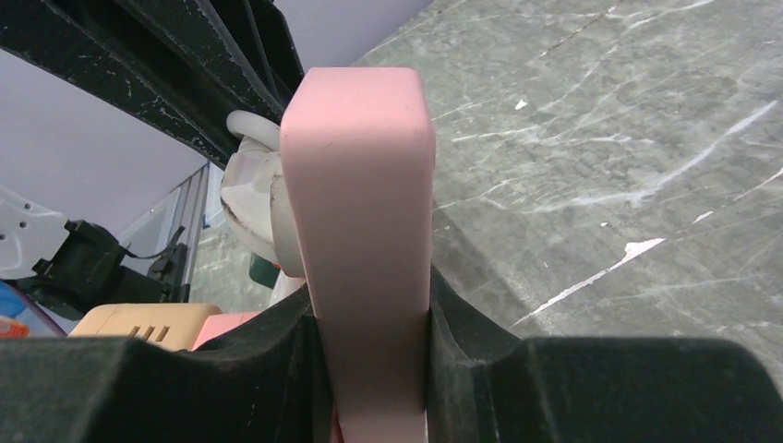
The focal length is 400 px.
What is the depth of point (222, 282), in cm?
46.2
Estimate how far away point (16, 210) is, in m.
0.363
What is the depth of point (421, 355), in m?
0.099
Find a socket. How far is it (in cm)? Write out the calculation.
Pixel: (364, 203)
Opposite edges: (302, 255), (429, 255)
Size in pixels = 429 - 302 = 127 px
True size ≈ 2.6 cm
Distance = focal length · true size / size in pixels = 400 · 2.6 / 127 = 8.2 cm
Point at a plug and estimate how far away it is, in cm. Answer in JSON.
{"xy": [255, 199], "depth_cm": 10.6}
